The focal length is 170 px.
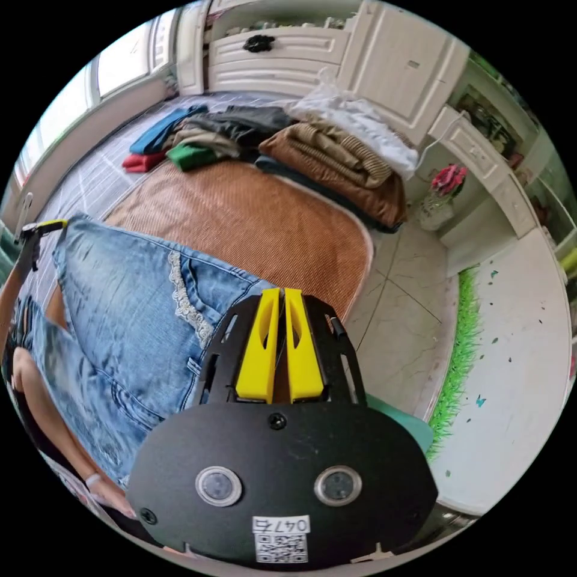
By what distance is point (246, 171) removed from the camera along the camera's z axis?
0.331m

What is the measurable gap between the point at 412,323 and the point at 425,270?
1.389 ft

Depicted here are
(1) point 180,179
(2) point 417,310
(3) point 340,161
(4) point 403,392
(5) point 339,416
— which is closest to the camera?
(5) point 339,416

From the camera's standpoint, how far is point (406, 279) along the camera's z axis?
0.868m

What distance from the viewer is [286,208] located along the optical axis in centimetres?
30.5

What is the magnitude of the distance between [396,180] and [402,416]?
2.105 ft

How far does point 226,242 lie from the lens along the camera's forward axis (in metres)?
0.267

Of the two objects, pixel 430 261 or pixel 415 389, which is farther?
pixel 430 261

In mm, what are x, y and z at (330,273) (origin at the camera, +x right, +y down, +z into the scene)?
(67, -31, 276)

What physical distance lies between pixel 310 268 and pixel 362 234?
5.41 inches

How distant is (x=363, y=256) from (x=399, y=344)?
2.292ft

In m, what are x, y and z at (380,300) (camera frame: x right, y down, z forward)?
(0.466, 0.040, 0.800)

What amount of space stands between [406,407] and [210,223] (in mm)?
1111

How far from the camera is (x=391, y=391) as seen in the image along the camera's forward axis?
0.655 m

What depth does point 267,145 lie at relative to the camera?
0.253 m

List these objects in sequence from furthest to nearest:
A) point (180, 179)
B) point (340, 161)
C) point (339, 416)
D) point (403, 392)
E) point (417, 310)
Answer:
point (417, 310)
point (403, 392)
point (180, 179)
point (340, 161)
point (339, 416)

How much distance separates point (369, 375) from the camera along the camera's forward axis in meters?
0.672

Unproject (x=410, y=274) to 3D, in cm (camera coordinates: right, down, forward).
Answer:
(74.5, -11.2, 88.7)

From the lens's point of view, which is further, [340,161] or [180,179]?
[180,179]

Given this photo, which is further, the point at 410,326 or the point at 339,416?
the point at 410,326

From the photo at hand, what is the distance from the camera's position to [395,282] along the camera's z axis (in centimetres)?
85.1

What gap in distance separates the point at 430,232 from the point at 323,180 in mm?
1405

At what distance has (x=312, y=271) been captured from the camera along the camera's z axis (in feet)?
0.882
